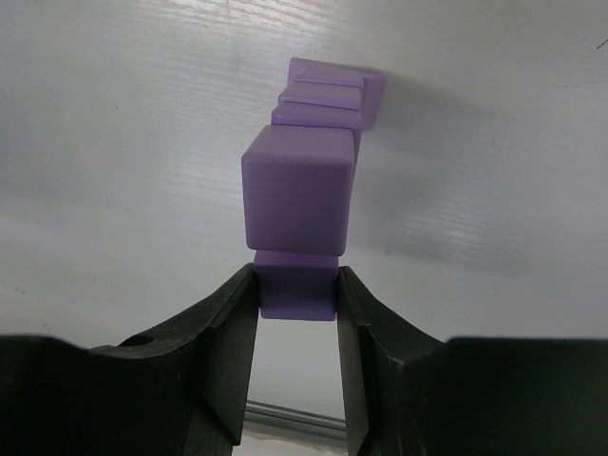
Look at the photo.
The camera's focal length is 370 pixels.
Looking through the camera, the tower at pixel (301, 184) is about 10.0 cm away.
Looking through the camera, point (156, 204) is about 25.7 cm away.
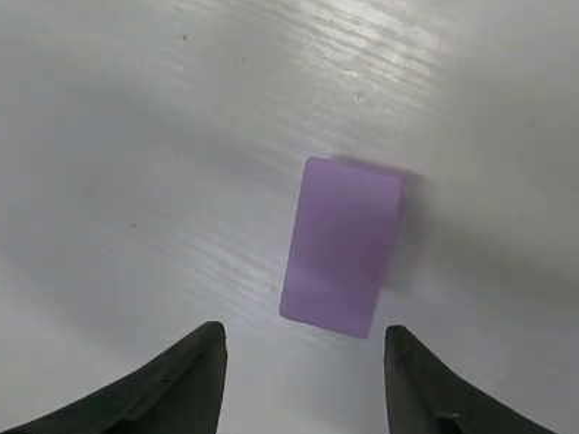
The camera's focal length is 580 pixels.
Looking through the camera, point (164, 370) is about 10.8 cm away.
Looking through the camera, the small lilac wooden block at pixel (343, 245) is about 17.3 cm away.
